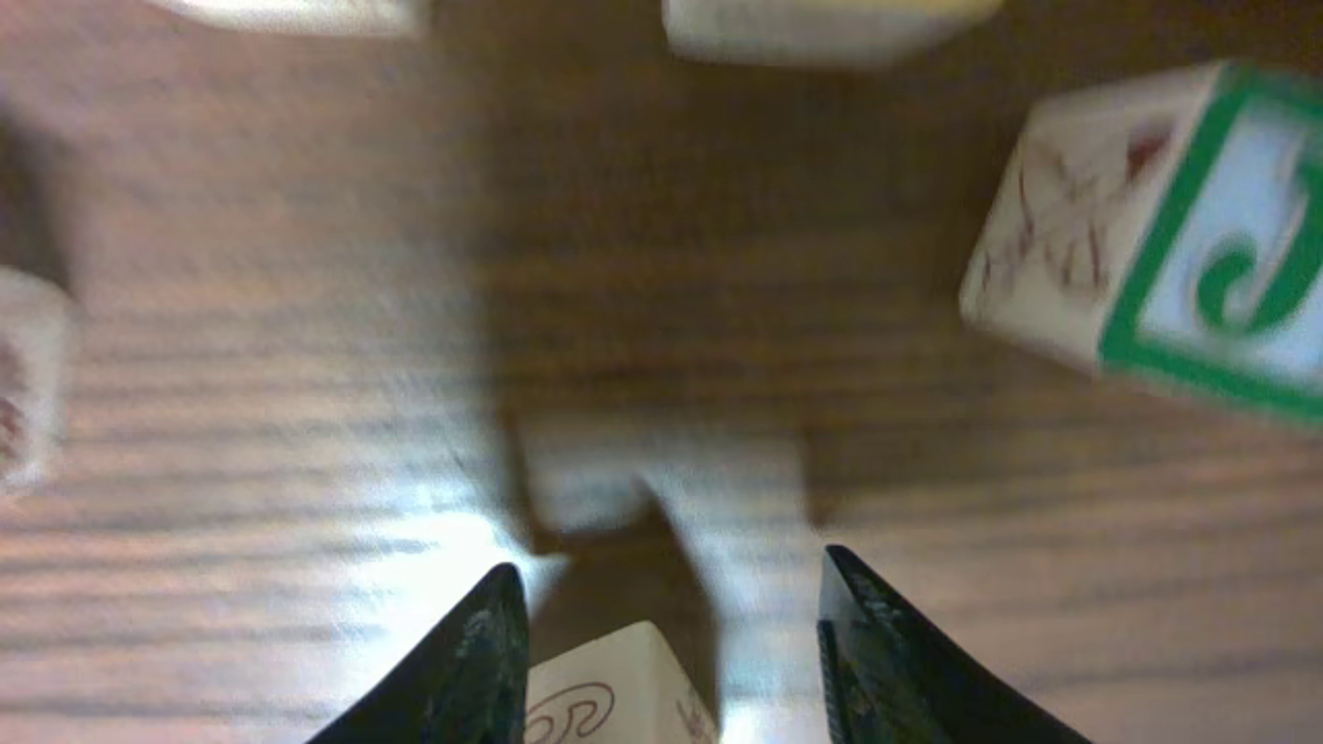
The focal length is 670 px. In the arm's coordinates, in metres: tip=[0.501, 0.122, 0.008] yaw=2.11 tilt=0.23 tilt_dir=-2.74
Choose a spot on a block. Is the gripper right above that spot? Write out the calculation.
Block: at (1146, 265)
Spot straight below the gripper: (651, 569)
Gap right in the image ≈ 0.050 m
Gap up in the image ≈ 0.050 m
Image right, in the arm's axes = (cos(yaw), sin(yaw)) = (cos(2.11), sin(2.11)) = (-0.513, 0.858)
Image up, in the arm's axes = (-sin(yaw), cos(yaw)) = (-0.858, -0.513)
Move = gap right × image right + gap up × image up = 0.050 × (-0.513, 0.858) + 0.050 × (-0.858, -0.513) = (-0.069, 0.017) m
Goal = tip + move = (0.501, 0.122) + (-0.069, 0.017) = (0.432, 0.139) m
Distance to move = √((-0.069)² + 0.017²) = 0.071 m
Lined up (within 0.02 m)? 0.071 ≥ 0.02, so no
